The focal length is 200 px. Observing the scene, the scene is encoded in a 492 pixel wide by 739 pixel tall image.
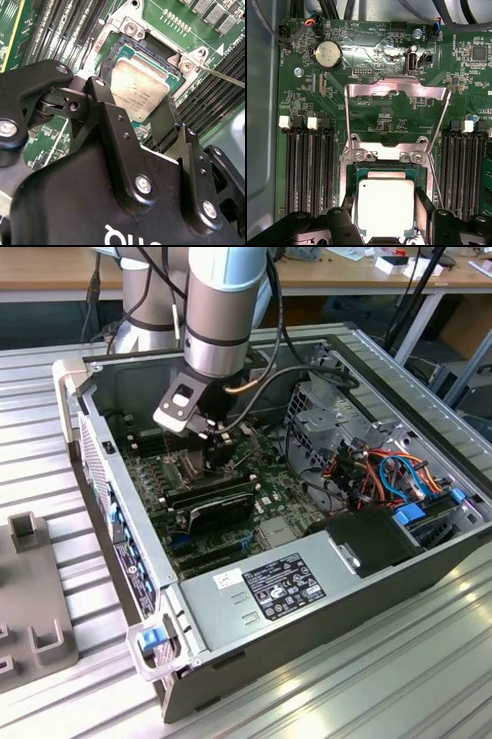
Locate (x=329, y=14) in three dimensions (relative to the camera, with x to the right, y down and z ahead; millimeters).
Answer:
(-34, -92, 175)

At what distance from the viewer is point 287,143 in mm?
162

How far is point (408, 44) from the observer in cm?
16.5

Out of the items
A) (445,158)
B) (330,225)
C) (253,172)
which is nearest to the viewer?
(330,225)

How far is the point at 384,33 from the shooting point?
0.165m

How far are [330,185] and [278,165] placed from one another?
0.045 meters

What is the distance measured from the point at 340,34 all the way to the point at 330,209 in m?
0.132

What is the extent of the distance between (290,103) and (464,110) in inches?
5.60

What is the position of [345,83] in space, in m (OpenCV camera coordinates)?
(-0.019, -0.031, 0.161)

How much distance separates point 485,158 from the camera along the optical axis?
0.155 m

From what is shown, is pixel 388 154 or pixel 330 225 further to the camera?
pixel 388 154

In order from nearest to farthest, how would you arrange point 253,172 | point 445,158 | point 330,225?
point 330,225 → point 253,172 → point 445,158

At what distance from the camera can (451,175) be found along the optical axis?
0.532 feet

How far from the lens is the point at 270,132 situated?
15.9 centimetres

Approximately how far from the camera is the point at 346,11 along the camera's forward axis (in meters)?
0.179

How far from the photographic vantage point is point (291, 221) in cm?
9.5

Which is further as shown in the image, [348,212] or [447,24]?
[447,24]

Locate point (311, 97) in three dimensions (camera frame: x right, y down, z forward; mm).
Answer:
(-47, -20, 165)

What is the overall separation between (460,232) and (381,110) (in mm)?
101

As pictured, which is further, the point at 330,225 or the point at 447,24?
the point at 447,24

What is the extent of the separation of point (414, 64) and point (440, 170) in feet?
0.287

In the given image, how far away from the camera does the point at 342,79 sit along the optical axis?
0.165 meters

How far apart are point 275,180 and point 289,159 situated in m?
0.021
